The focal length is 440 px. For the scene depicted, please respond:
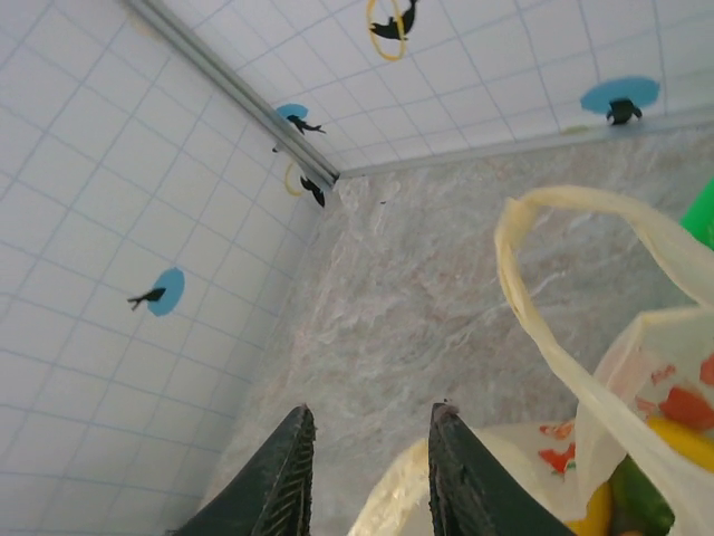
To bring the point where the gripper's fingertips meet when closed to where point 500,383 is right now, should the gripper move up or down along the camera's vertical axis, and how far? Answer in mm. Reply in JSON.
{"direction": "down", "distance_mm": 99}

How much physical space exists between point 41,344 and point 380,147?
63.0 cm

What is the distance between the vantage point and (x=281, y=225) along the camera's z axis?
2.937 ft

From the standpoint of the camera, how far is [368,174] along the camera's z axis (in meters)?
0.86

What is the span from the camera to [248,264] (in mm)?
838

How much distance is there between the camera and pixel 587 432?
263 mm

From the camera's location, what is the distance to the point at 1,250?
56.1 cm

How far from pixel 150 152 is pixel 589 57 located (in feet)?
2.11

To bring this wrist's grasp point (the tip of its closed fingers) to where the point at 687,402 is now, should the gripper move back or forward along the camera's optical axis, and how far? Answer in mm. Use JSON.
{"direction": "forward", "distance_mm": 260}

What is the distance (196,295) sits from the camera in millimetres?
761

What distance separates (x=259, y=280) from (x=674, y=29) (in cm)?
72.1

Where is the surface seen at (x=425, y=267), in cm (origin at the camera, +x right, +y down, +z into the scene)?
(9.7, -0.2, 66.0)

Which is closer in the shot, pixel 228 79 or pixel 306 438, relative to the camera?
pixel 306 438

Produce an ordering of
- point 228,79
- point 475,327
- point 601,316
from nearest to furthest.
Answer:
point 601,316 → point 475,327 → point 228,79

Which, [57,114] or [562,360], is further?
[57,114]

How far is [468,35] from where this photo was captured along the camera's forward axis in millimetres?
554

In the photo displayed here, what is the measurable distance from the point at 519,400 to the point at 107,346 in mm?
587

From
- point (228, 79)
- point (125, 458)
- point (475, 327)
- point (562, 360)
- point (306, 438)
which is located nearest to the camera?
point (306, 438)

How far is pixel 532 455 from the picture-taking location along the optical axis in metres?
0.33

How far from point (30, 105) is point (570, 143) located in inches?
29.25

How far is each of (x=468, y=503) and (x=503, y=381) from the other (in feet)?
1.58

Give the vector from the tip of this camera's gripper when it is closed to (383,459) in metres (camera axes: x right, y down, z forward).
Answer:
(0.026, 0.209, 0.460)

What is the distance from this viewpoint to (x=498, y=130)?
27.08 inches

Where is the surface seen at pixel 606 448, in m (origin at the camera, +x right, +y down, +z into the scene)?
(0.147, 0.108, 0.259)

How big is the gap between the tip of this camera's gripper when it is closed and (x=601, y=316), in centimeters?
46.2

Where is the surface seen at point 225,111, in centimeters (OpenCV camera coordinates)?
(-24.7, -28.7, 79.2)

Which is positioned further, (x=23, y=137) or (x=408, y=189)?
(x=408, y=189)
